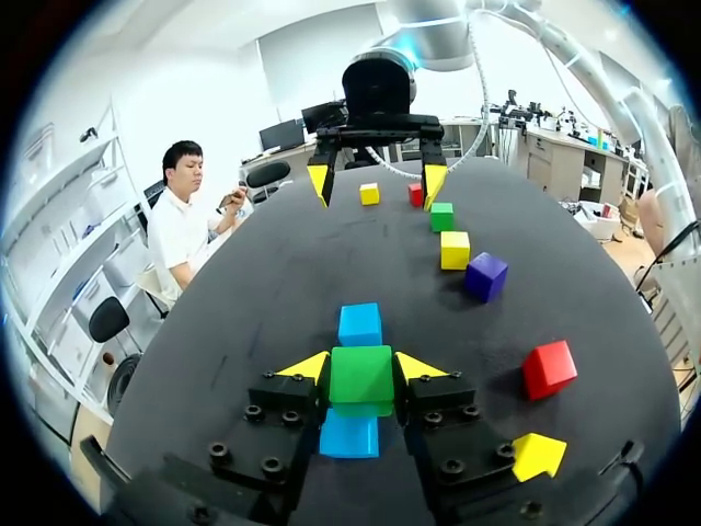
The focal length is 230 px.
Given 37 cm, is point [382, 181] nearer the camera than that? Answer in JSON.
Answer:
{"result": false}
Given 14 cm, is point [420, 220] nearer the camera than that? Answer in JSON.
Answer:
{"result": false}
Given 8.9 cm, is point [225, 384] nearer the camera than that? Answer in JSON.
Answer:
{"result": false}
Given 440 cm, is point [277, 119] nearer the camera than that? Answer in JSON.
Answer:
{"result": true}
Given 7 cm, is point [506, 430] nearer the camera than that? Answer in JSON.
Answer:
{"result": false}
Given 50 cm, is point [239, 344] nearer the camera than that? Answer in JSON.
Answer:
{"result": true}
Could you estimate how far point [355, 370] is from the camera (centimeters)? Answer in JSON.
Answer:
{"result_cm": 10.7}
